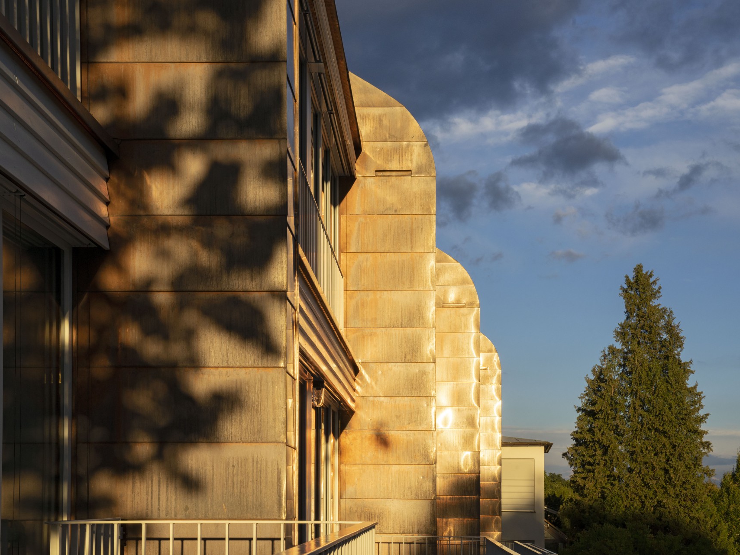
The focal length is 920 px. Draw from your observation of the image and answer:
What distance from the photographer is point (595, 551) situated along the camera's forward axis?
40.4 metres

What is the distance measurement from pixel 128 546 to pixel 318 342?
16.3 feet

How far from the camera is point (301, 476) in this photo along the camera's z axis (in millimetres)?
11407

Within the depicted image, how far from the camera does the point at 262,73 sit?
7.17m

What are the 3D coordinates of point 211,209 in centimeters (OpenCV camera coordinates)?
(-122, -53, 705)

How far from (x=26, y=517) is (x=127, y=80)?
3.36 meters

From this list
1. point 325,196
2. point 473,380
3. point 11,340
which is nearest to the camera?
point 11,340

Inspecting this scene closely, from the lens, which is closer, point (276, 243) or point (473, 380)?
point (276, 243)

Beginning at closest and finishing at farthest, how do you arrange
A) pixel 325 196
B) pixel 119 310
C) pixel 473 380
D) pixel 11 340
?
pixel 11 340
pixel 119 310
pixel 325 196
pixel 473 380

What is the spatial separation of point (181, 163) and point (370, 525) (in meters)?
3.24

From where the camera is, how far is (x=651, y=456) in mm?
50594

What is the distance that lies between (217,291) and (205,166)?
98 centimetres

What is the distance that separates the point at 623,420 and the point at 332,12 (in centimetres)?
4435

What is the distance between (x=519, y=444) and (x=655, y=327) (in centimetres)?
1081

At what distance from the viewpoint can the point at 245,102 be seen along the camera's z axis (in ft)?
23.5

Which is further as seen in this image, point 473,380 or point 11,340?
point 473,380

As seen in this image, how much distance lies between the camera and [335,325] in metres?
13.0

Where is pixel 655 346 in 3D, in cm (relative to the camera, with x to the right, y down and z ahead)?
(1641, 394, 5305)

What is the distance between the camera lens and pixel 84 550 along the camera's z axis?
641 cm

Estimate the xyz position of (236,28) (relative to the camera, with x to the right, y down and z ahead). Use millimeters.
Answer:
(-1055, -1971, 7238)

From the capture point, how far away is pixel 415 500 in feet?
53.9

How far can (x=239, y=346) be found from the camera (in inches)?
274

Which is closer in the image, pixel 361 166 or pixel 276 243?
pixel 276 243
